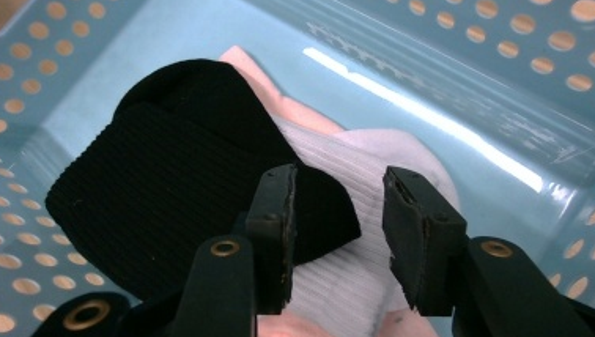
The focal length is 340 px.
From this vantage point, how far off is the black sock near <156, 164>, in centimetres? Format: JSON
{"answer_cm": 16}
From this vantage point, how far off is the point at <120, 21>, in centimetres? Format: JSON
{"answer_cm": 22}
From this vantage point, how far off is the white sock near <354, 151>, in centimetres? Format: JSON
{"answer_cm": 15}
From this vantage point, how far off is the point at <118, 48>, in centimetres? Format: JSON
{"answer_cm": 23}
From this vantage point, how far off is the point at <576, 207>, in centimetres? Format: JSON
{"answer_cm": 14}
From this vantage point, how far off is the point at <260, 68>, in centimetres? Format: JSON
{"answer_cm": 19}
